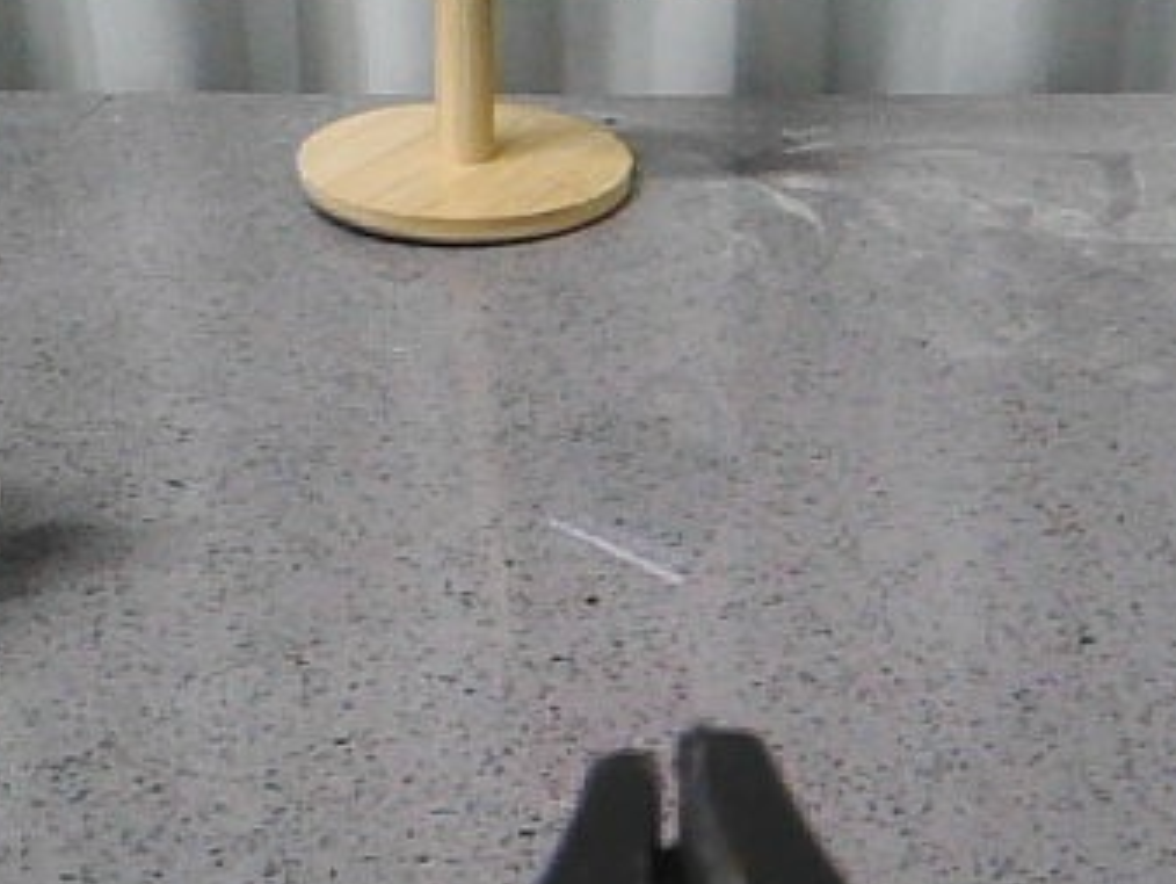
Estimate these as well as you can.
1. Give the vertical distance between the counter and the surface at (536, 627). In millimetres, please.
0 millimeters
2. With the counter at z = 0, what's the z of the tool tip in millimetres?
133 millimeters
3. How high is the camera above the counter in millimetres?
214 millimeters
